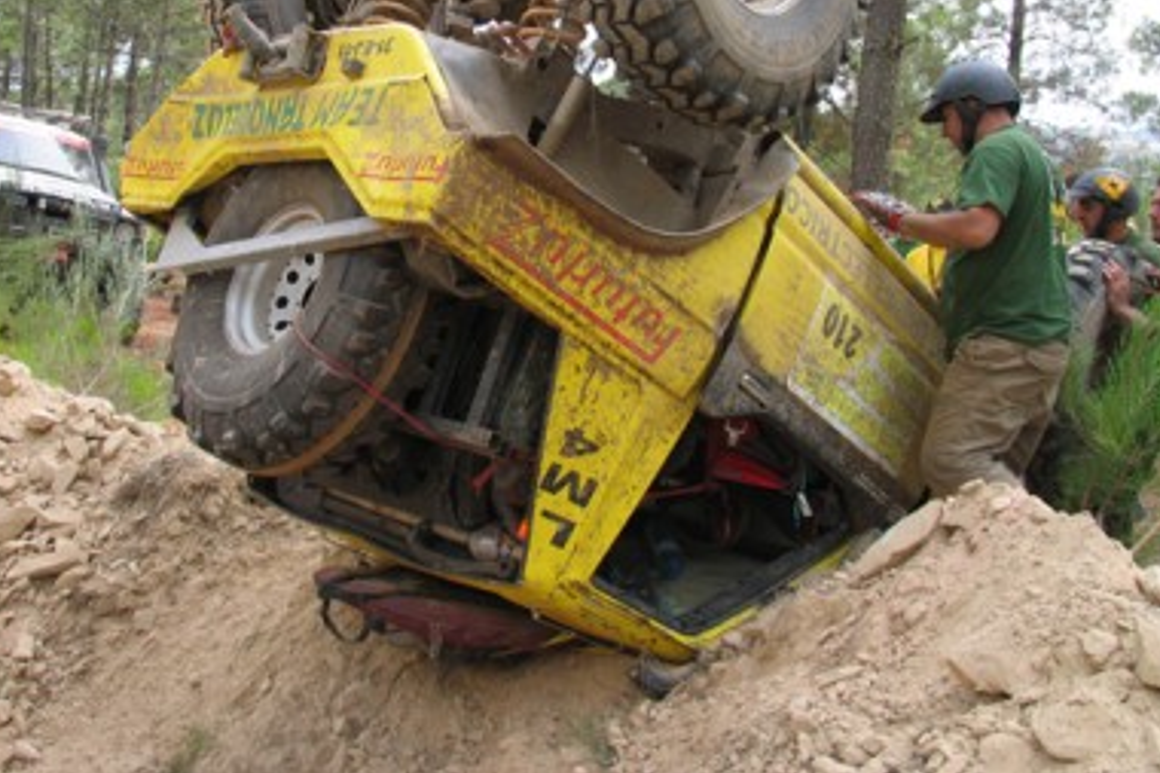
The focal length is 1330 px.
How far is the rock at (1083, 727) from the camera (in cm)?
256.4
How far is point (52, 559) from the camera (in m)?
4.656
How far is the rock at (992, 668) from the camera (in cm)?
280.5
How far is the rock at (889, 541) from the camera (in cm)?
348.0
